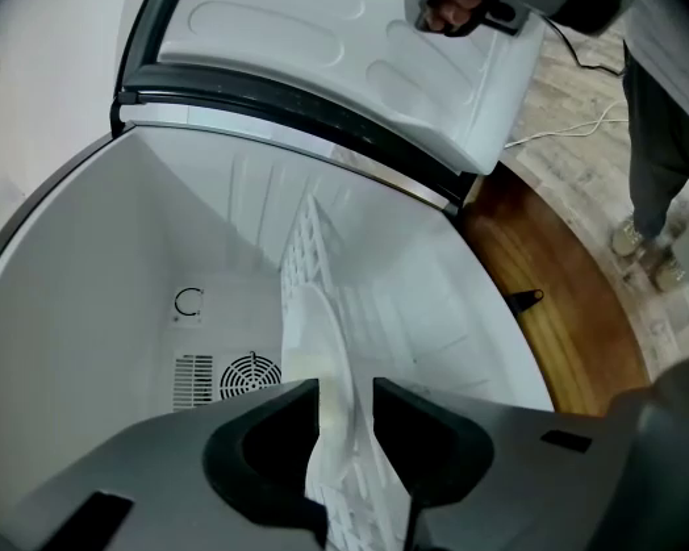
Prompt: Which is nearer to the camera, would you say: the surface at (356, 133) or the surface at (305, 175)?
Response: surface at (356, 133)

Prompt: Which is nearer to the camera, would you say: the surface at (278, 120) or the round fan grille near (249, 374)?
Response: surface at (278, 120)

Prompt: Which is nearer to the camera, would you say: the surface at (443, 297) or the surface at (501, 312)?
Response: surface at (501, 312)

